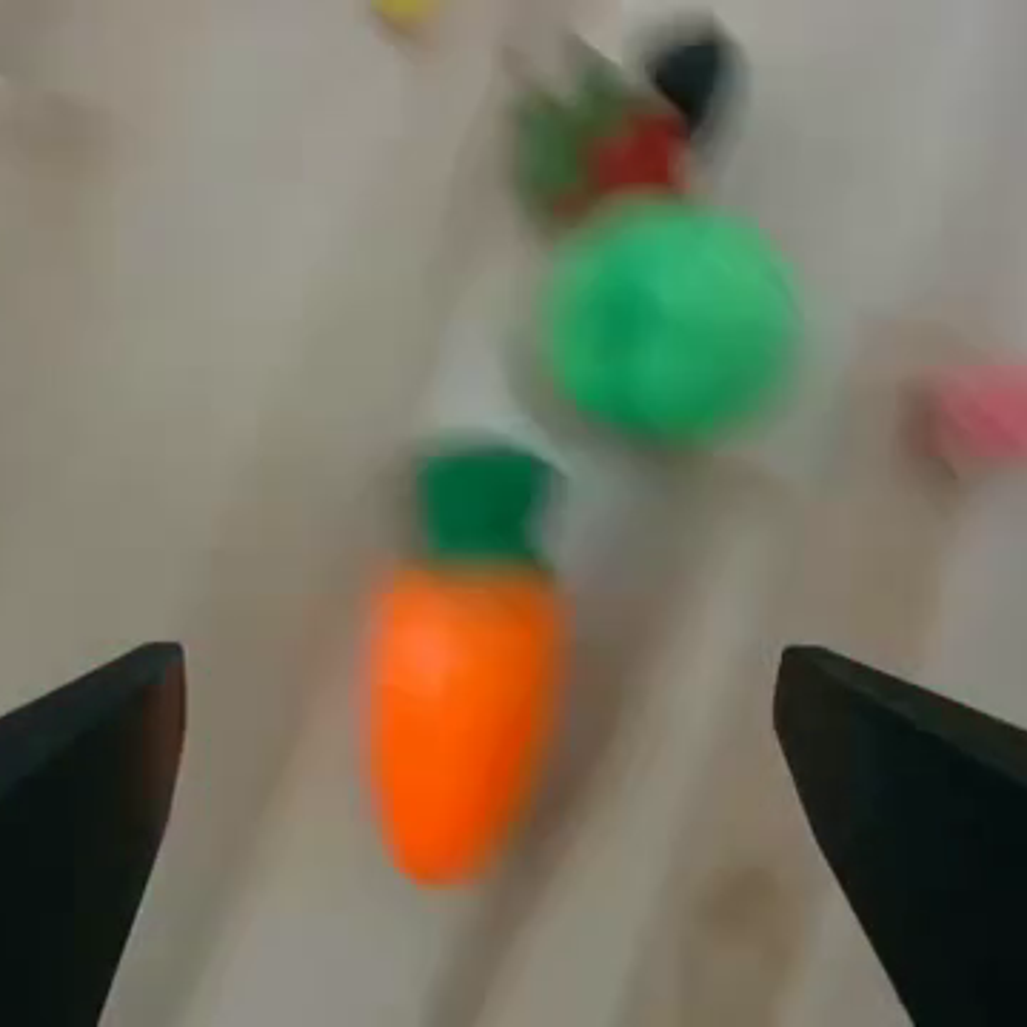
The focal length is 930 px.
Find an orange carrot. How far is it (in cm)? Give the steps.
Position in the image: (466, 640)
Edges: (465, 449), (465, 880)
Size in the image = 880 - 449 = 431 px
Physical size: about 9.1 cm
Depth = focal length * physical size / size in the image = 930 * 9.1 / 431 = 19.6 cm
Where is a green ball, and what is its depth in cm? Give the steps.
Position in the image: (668, 283)
Edges: (546, 322), (800, 322)
Size in the image = 800 - 546 = 254 px
Physical size: about 5.2 cm
Depth = focal length * physical size / size in the image = 930 * 5.2 / 254 = 19.0 cm
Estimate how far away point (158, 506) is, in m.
0.211
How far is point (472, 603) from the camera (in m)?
0.184
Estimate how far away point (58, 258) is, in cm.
20.7
